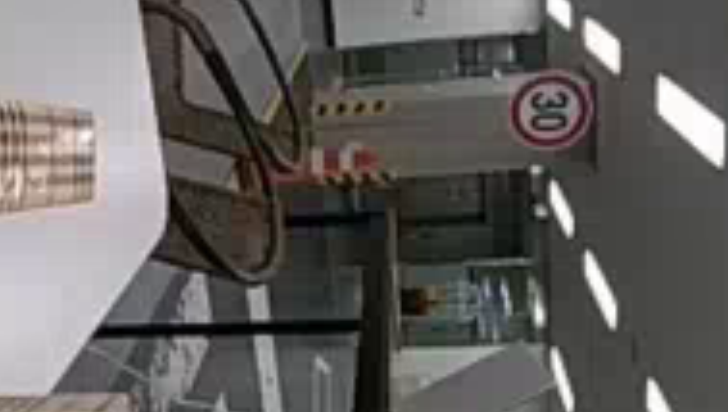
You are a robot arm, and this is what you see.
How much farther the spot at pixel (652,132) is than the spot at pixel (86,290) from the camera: 5.94 m.
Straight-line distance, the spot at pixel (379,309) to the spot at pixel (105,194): 1.15 m.
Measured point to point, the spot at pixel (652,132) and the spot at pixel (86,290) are 6.36 m apart.
